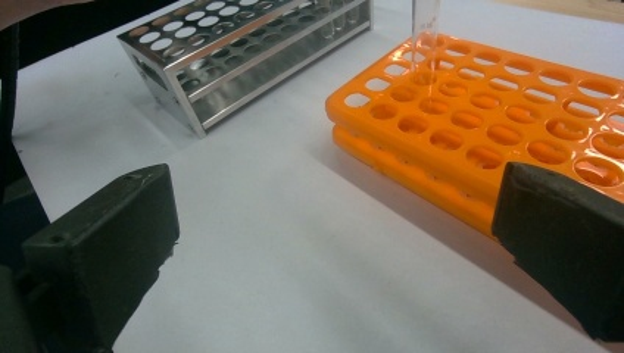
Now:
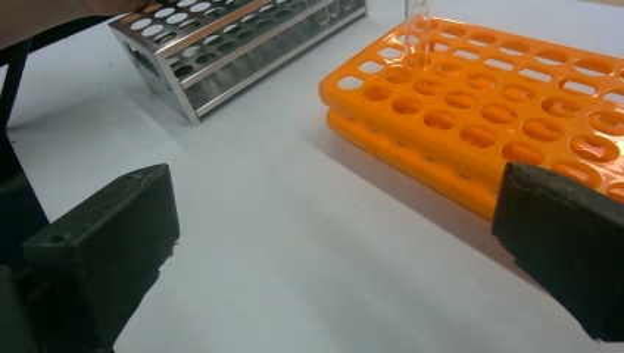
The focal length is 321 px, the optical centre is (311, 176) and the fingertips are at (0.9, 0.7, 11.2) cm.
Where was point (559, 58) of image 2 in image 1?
[564, 78]
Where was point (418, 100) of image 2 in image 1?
[424, 119]
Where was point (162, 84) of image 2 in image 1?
[169, 97]
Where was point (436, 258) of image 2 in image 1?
[441, 276]
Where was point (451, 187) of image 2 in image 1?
[456, 206]
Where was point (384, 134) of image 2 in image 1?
[390, 152]
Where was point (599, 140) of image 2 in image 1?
[603, 163]
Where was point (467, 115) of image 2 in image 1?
[473, 135]
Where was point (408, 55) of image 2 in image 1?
[413, 72]
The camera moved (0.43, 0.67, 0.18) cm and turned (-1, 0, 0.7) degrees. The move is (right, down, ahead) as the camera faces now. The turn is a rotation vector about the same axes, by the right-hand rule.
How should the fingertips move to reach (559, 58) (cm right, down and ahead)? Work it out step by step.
Match in image 1: (564, 78)
Lens distortion: small
With the camera's turn undone = (564, 78) rotated by (1, 0, -0.7) degrees = (564, 69)
Parallax in y = 69 - 58 = 11 px
Pixels from centre = 69 - 176 = -107 px
Depth = (focal length · move down - pixels from centre · move ahead) / parallax = (321 · 0.67 - (-107) · 0.18) / 11 = (215.07 - (-19.26)) / 11 = 234.33 / 11 = 21.3 cm
Right of the camera ≈ 16.7 cm
Down from the camera ≈ -7.9 cm
Offset = (right, down, depth) - fingertips = (16.7, -7.9, 21.3) - (0.9, 0.7, 11.2) = (15.8, -8.6, 10.1) cm
Would closing now pinch that exact spot? no
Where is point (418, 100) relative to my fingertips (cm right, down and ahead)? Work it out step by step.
Match in image 1: (424, 119)
Lens distortion: small
With the camera's turn undone = (424, 119) rotated by (1, 0, -0.7) degrees = (424, 112)
Parallax in y = 112 - 100 = 12 px
Pixels from centre = 112 - 176 = -64 px
Depth = (focal length · move down - pixels from centre · move ahead) / parallax = (321 · 0.67 - (-64) · 0.18) / 12 = (215.07 - (-11.52)) / 12 = 226.59 / 12 = 18.9 cm
Right of the camera = (x - centre x) · depth / focal length = (418 - 311) · 18.9 / 321 = 6.3 cm
Down from the camera = (y - centre y) · depth / focal length = (100 - 176) · 18.9 / 321 = -4.5 cm
Offset = (right, down, depth) - fingertips = (6.3, -4.5, 18.9) - (0.9, 0.7, 11.2) = (5.4, -5.2, 7.7) cm
Would closing now pinch that exact spot? no
